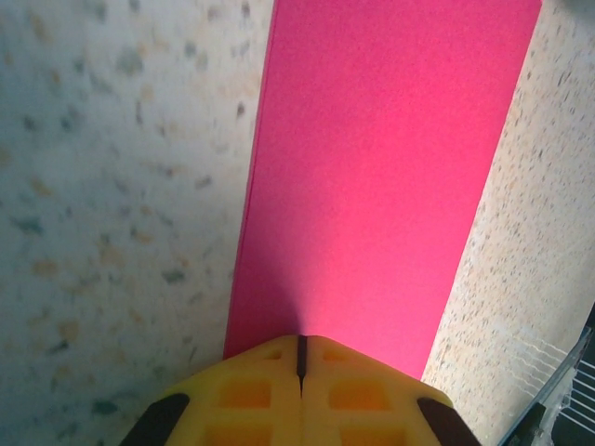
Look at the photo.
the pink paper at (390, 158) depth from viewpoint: 9.3 cm
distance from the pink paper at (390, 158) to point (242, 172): 4.3 cm
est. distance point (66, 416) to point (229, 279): 3.5 cm
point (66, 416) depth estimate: 6.0 cm
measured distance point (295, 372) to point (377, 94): 6.2 cm
